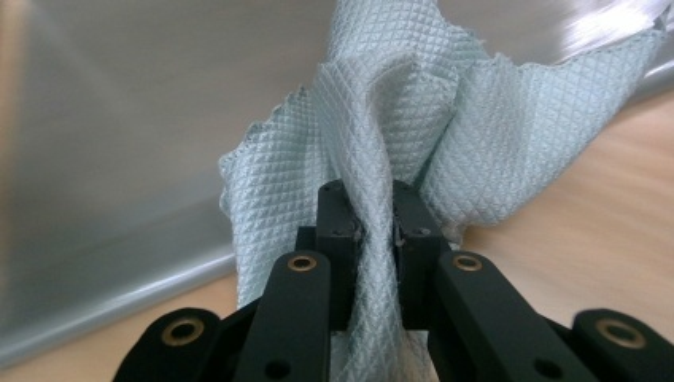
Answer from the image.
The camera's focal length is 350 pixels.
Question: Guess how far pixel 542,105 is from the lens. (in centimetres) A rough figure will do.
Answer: Approximately 12 centimetres

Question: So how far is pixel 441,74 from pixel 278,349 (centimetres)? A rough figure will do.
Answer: Approximately 9 centimetres

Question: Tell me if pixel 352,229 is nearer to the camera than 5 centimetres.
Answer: No

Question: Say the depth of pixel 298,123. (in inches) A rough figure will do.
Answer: Approximately 5 inches

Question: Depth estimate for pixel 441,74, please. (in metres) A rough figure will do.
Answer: Approximately 0.11 metres

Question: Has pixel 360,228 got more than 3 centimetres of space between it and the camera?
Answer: Yes

